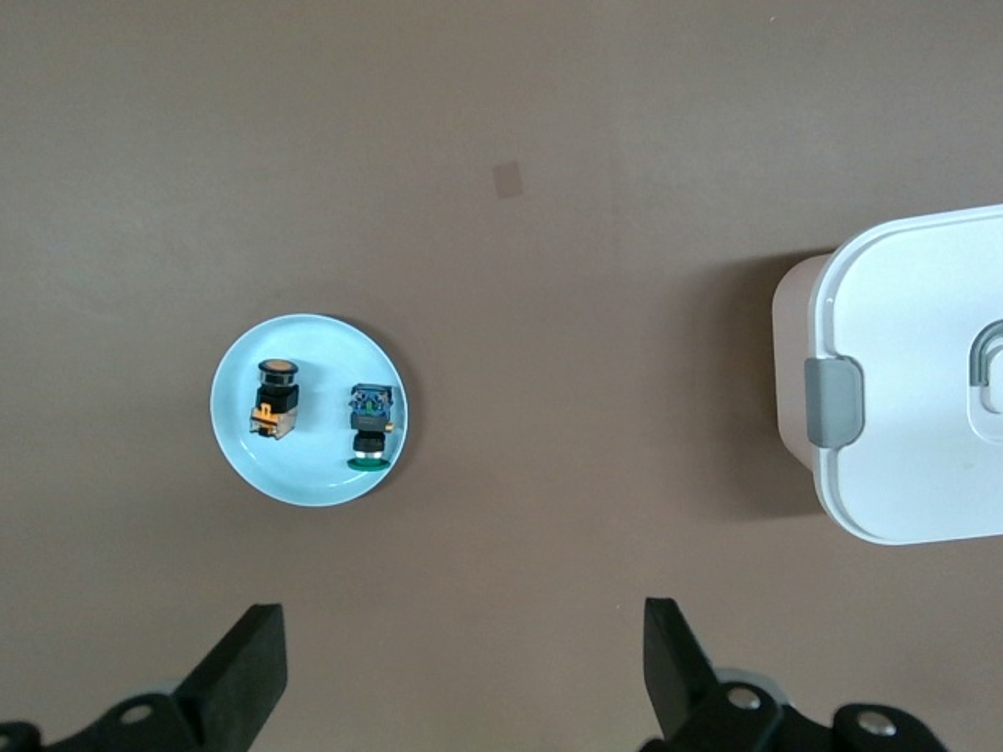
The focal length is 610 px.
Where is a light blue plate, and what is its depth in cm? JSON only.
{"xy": [301, 469], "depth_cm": 59.2}
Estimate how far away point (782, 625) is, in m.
0.620
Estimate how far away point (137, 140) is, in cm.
53.8
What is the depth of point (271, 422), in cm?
54.8
